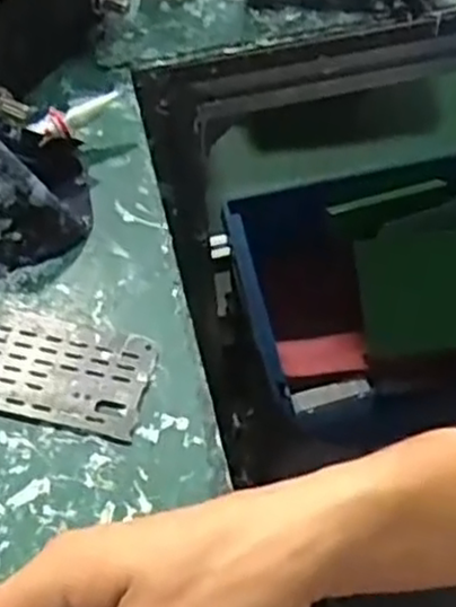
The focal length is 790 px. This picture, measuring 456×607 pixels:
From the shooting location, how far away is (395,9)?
531 mm

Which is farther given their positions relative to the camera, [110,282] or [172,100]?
[172,100]

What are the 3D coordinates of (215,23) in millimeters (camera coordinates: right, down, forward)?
(-8, -182, 527)

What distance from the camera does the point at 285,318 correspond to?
3.580 feet

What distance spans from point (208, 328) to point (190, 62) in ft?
2.473

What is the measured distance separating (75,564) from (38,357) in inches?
6.65

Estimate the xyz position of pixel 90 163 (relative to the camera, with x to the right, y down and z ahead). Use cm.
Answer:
(-8.0, -8.1, 46.8)

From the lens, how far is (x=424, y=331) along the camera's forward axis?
102.4 centimetres

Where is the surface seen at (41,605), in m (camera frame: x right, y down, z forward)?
(-0.058, 0.094, 0.241)

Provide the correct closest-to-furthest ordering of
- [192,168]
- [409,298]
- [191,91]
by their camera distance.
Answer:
[191,91] < [192,168] < [409,298]

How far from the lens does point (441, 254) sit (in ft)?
3.329

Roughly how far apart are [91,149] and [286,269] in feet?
2.082

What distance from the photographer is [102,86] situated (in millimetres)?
501

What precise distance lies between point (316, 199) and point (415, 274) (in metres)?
0.169

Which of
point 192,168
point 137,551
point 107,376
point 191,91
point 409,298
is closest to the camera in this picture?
point 137,551

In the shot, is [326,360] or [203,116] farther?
[326,360]

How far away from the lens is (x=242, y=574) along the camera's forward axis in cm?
23.7

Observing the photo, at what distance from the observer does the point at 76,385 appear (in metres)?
0.385

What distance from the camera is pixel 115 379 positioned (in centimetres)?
38.7

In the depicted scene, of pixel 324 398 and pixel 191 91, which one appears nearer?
pixel 191 91

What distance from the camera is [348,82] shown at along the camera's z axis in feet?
1.870

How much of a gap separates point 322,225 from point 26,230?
70.4cm

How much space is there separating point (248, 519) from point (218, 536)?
1.3 centimetres
